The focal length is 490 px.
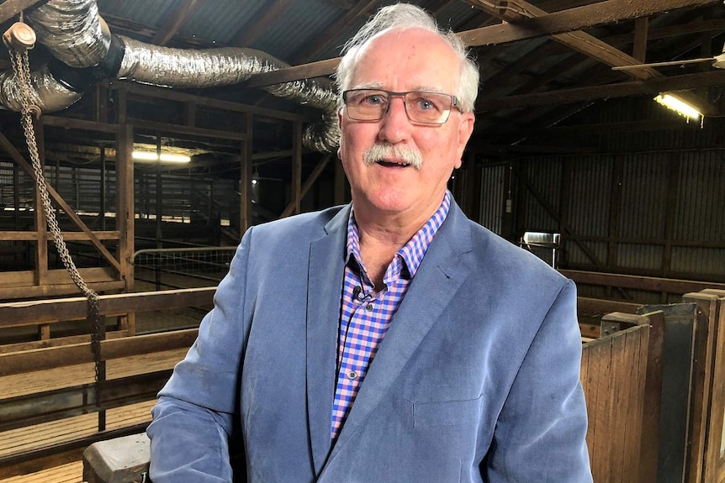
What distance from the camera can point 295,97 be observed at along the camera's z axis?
6020 millimetres

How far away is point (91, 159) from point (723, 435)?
10.8 metres

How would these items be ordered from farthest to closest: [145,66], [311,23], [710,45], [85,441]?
[710,45] > [311,23] > [145,66] > [85,441]

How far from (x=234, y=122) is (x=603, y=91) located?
4983 mm

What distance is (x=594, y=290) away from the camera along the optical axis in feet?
33.4

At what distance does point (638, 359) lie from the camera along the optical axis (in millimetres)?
2225

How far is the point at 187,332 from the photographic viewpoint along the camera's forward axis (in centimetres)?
344

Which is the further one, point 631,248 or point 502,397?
point 631,248

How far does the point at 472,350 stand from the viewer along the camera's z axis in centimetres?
96

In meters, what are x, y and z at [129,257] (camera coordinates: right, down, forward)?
(-2.69, 0.18, 5.66)

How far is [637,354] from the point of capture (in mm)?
2201

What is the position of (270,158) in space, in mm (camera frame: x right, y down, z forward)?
(-1633, -1476, 8711)

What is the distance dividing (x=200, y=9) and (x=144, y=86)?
3.91 feet

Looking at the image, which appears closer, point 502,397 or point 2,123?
point 502,397

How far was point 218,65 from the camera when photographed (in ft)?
17.1

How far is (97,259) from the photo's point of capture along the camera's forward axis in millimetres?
10297

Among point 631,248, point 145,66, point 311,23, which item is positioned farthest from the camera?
point 631,248

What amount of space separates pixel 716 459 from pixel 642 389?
1.04 metres

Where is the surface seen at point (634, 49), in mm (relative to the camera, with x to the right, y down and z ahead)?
(2987, -2105, 5395)

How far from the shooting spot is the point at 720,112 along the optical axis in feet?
21.3

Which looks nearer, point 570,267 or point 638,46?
point 638,46

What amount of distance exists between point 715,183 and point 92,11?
33.4ft

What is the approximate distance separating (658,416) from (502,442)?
2.06 metres
